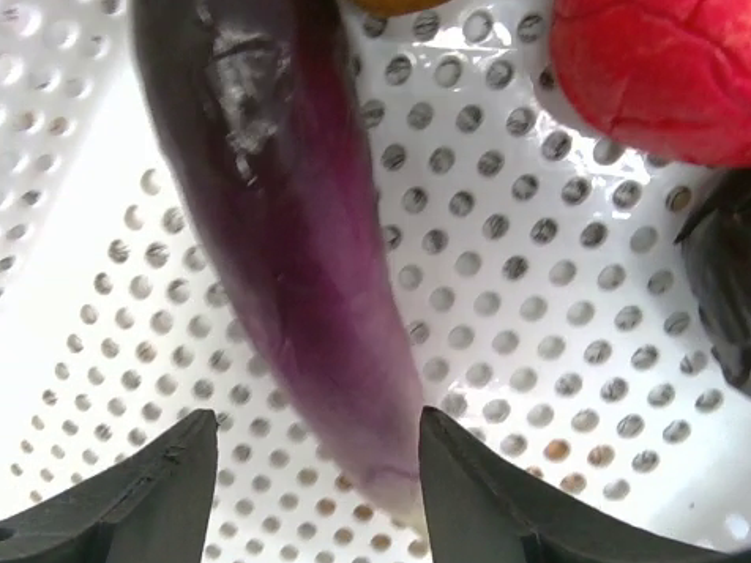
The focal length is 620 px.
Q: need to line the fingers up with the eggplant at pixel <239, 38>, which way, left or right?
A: My answer: left.
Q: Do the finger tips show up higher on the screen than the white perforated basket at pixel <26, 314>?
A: No.
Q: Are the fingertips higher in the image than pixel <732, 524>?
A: Yes.
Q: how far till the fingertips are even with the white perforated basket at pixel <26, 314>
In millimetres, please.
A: That'd be 50mm.
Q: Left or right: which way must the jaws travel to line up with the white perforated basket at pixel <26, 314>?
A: It's left for the white perforated basket at pixel <26, 314>.
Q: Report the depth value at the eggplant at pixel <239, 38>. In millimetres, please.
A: Estimated at 113mm.
